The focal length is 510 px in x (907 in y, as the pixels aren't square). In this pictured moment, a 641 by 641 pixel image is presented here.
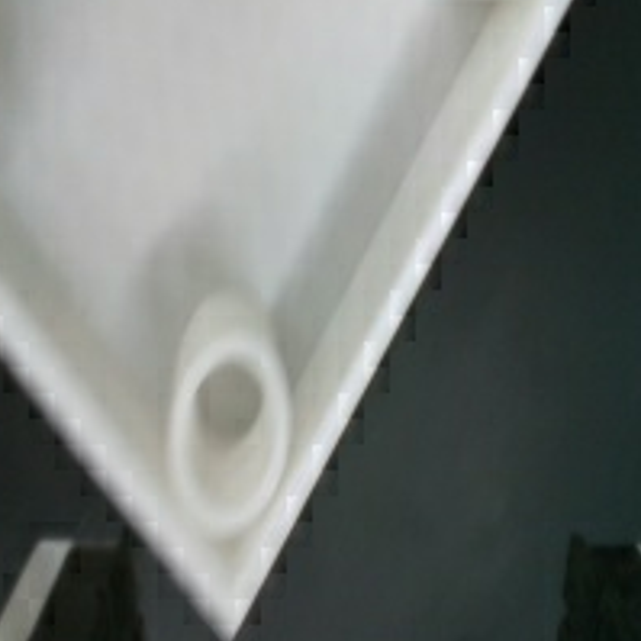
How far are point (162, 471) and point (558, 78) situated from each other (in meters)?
0.158

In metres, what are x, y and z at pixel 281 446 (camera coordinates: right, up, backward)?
(-0.012, -0.022, -0.159)

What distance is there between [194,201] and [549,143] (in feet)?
0.418

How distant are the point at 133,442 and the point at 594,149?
0.175 m

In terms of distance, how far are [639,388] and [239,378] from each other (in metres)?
0.169

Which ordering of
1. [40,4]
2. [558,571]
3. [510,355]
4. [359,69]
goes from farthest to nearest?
[558,571]
[510,355]
[359,69]
[40,4]

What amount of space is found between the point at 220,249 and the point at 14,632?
0.101 meters

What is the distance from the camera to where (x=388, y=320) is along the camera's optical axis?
15.1 cm

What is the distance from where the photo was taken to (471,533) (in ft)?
0.681

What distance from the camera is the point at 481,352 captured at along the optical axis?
195mm

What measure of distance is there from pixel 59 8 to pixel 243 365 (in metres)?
0.079

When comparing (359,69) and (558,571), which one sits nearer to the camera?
(359,69)

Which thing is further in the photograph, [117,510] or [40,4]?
[117,510]

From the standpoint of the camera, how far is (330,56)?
0.524 ft

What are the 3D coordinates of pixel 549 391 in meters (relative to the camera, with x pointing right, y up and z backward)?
(0.092, -0.016, -0.206)

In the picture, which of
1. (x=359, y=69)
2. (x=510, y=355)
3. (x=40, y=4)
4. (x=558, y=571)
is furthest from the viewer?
(x=558, y=571)

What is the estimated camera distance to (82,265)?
0.153 meters

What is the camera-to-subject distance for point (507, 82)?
14.7cm

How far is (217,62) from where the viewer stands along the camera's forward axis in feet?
0.501

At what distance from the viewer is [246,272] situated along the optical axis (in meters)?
0.164

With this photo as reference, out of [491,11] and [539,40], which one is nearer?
[539,40]

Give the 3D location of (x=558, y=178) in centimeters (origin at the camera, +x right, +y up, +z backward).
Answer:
(8.9, 3.0, -19.1)

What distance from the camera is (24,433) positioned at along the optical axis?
0.158m
